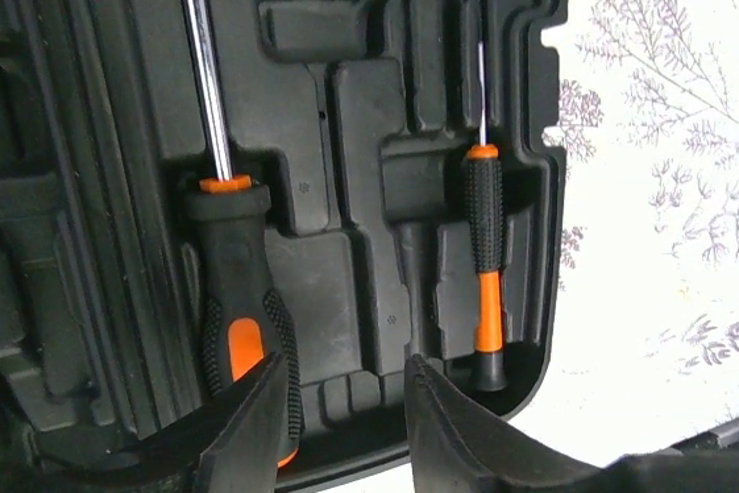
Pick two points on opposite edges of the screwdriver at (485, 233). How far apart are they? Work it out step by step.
Real size ≈ 12.8 cm
Endpoints: (478, 42), (492, 390)
Size in pixels = √((492 − 478)² + (390 − 42)²) = 348 px
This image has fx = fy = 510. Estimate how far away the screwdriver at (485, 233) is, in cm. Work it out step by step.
Distance from the camera = focal length × real size ÷ size in pixels = 510 × 12.8 ÷ 348 = 18.8 cm
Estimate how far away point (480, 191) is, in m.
0.18
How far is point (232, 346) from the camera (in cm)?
15.5
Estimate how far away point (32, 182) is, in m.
0.14
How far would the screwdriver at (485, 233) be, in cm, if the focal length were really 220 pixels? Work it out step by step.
Distance from the camera = focal length × real size ÷ size in pixels = 220 × 12.8 ÷ 348 = 8.1 cm
